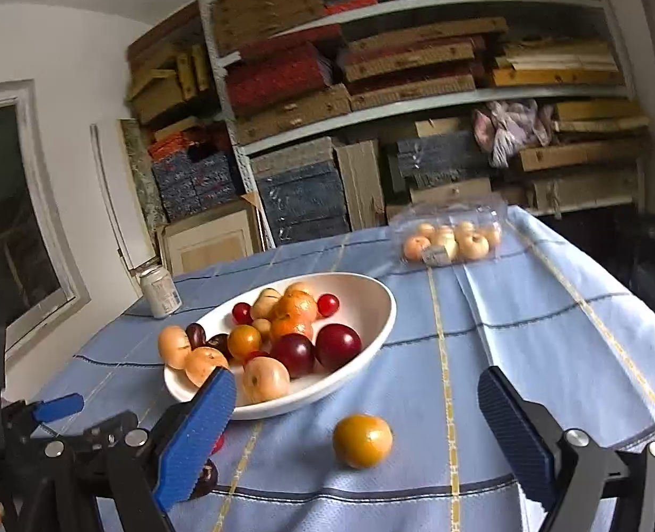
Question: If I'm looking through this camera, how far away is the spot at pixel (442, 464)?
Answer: Depth: 17.1 centimeters.

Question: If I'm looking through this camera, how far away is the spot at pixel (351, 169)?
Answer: Depth: 139.9 centimeters.

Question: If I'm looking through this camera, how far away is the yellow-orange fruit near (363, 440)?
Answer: Depth: 17.9 centimeters.

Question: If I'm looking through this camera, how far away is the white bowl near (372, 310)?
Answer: Depth: 35.2 centimeters.

